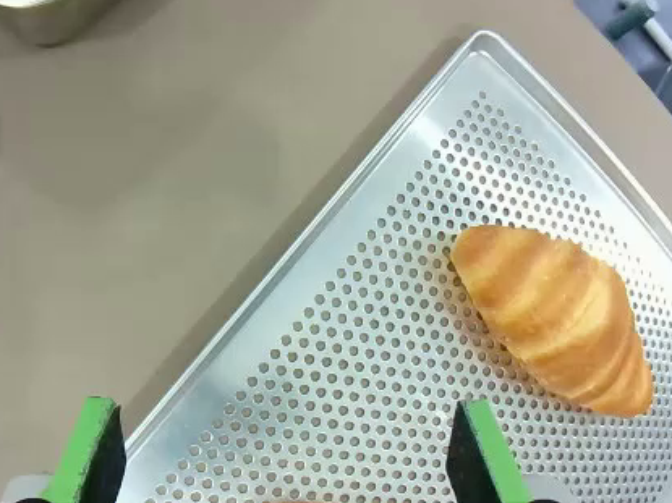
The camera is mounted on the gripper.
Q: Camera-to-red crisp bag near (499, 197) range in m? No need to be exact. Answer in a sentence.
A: I can't see the red crisp bag here.
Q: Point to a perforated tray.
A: (337, 329)
